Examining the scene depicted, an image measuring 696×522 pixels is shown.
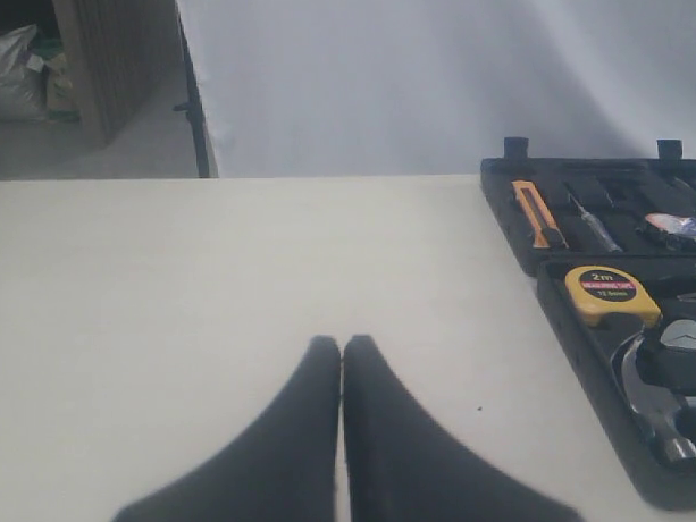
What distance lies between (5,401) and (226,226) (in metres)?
0.254

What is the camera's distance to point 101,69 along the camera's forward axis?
227.1cm

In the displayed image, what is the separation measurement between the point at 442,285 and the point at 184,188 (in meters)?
0.326

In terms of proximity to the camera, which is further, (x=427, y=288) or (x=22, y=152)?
(x=22, y=152)

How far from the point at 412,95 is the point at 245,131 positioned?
252 millimetres

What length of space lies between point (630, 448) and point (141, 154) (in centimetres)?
217.7

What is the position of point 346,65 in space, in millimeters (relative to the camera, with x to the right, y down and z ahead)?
(-2, -272, 768)

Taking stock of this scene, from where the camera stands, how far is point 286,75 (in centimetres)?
78.0

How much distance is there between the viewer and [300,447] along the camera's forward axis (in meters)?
0.075

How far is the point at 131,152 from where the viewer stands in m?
2.211

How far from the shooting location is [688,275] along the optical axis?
0.454 m

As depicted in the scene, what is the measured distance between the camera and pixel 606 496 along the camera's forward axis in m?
0.315

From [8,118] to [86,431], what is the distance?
2.564m

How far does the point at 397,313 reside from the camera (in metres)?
0.455

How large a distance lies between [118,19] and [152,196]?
2.165 meters

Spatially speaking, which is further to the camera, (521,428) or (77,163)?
(77,163)

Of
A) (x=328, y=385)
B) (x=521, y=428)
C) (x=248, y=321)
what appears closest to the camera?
(x=328, y=385)

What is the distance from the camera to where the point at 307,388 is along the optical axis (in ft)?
0.296

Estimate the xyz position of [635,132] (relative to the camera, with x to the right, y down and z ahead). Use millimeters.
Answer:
(378, -170, 739)

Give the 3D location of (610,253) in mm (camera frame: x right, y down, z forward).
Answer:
(223, -7, 479)

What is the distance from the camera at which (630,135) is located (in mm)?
740

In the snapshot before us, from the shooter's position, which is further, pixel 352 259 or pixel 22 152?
pixel 22 152

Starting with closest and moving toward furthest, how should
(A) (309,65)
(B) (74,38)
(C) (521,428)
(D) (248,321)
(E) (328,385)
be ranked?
(E) (328,385), (C) (521,428), (D) (248,321), (A) (309,65), (B) (74,38)
